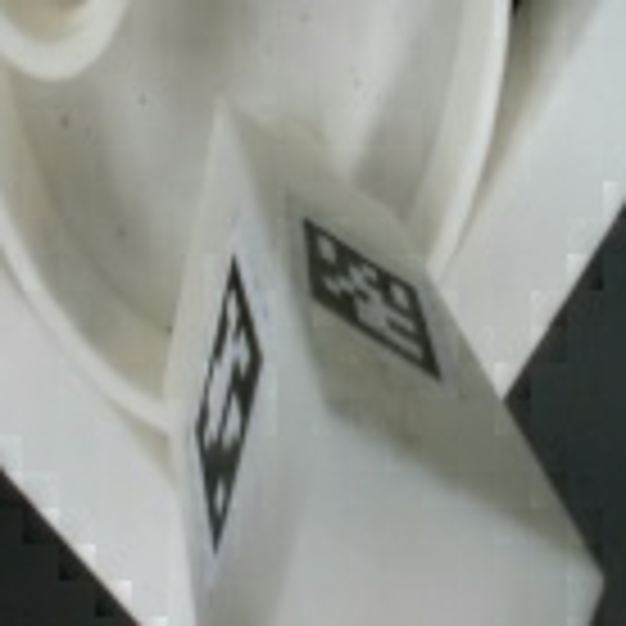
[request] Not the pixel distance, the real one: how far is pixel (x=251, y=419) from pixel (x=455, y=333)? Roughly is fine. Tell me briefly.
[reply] Measured point to point, pixel (x=251, y=419) and pixel (x=455, y=333) are 0.03 m apart.
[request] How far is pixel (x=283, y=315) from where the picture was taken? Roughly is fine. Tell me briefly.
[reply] Pixel (x=283, y=315) sits 0.09 m from the camera.
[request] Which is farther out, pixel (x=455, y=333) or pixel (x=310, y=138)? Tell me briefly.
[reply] Of pixel (x=455, y=333) and pixel (x=310, y=138), the camera is farther from pixel (x=310, y=138).
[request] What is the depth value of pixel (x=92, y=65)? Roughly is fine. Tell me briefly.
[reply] Pixel (x=92, y=65) is at a depth of 0.15 m.
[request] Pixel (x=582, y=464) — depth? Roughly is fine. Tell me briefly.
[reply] Along the camera's viewing axis, pixel (x=582, y=464) is 0.19 m out.
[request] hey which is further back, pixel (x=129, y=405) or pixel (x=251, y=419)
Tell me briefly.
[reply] Out of pixel (x=129, y=405) and pixel (x=251, y=419), the one further from the camera is pixel (x=129, y=405).
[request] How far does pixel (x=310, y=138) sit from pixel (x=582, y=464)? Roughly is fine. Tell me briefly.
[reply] Measured point to point, pixel (x=582, y=464) and pixel (x=310, y=138) are 0.09 m apart.
